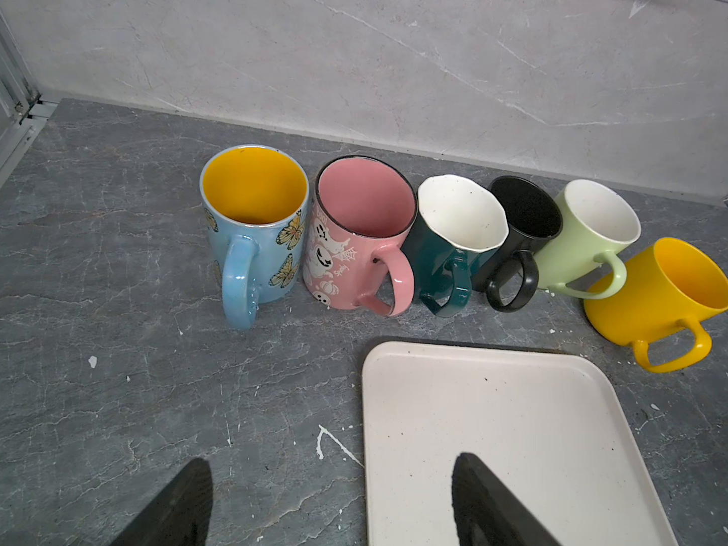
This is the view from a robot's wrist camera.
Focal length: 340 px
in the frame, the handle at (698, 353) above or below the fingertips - Above.
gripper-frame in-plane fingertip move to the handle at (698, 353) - 34.3 centimetres right; 10.6 centimetres down.
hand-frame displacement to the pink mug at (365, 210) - 3.5 centimetres right; 0.1 centimetres up; 26.6 centimetres forward.
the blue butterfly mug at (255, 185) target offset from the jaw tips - 6.8 centimetres left; 2.7 centimetres up; 25.3 centimetres forward.
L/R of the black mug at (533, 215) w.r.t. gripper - Right.
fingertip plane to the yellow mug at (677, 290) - 21.7 centimetres.
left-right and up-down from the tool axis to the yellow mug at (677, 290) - 32.8 centimetres right; 5.9 centimetres down.
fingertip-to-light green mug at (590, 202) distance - 42.7 centimetres.
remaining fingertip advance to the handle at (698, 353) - 19.0 centimetres.
